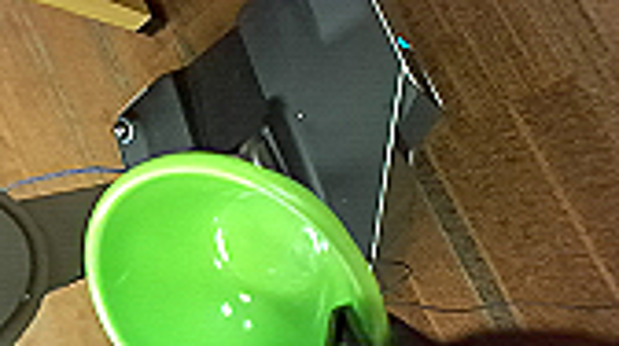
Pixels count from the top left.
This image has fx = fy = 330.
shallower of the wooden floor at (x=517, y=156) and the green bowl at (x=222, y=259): green bowl
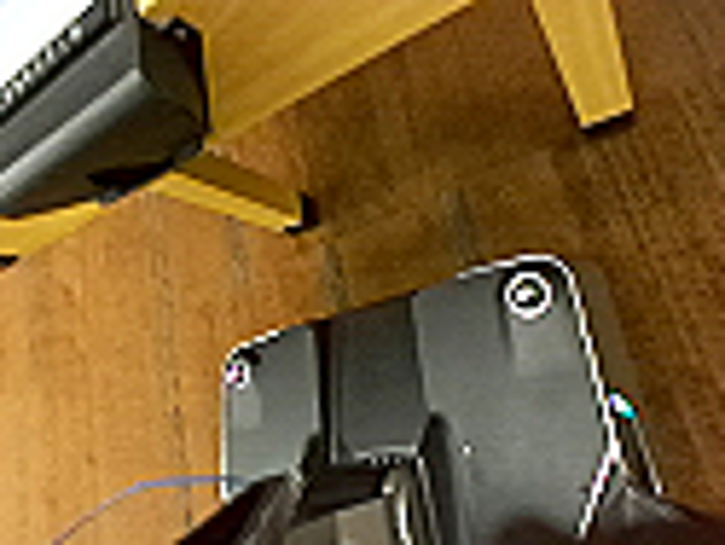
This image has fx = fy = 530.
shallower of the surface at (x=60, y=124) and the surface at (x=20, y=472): surface at (x=60, y=124)
